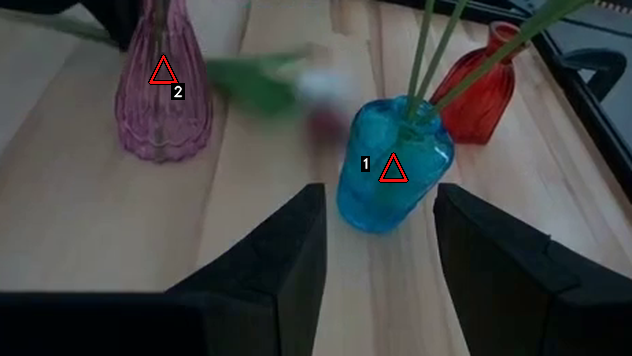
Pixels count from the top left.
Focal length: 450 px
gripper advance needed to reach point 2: 18.2 cm
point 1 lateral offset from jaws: 2.0 cm right
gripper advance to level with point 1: 15.3 cm
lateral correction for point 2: left
